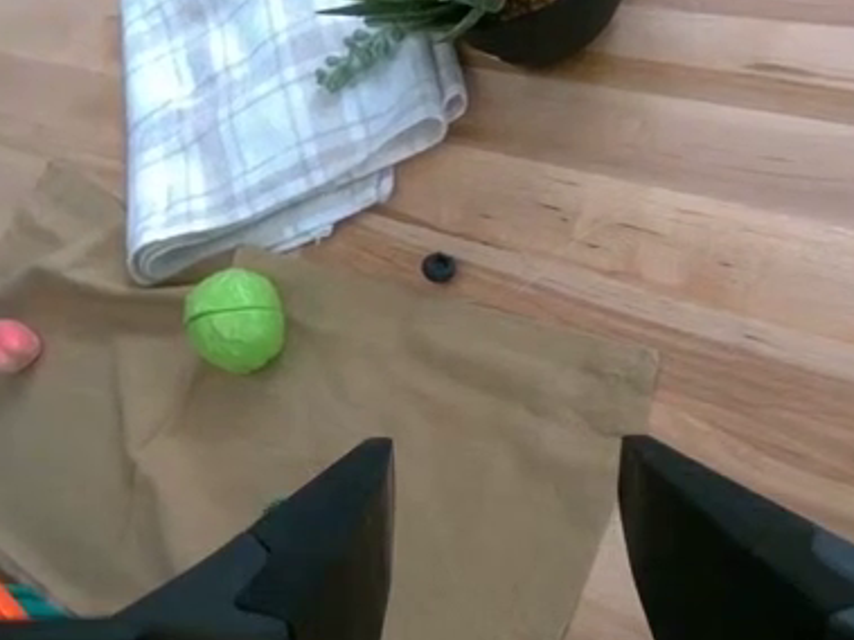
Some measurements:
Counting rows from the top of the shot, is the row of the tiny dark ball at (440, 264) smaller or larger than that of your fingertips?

smaller

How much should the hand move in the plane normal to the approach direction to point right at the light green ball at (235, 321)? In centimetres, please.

left 11.2 centimetres / down 6.0 centimetres

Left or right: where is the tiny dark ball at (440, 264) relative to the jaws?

left

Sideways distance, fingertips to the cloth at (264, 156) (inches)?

left 4.2 inches

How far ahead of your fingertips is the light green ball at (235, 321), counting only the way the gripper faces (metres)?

0.237 metres

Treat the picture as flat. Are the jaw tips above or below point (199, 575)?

above

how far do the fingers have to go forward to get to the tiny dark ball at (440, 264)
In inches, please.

9.8 inches

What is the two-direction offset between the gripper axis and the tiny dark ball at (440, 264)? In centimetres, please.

left 1.3 centimetres / down 3.5 centimetres

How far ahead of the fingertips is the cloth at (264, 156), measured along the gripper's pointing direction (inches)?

12.0 inches

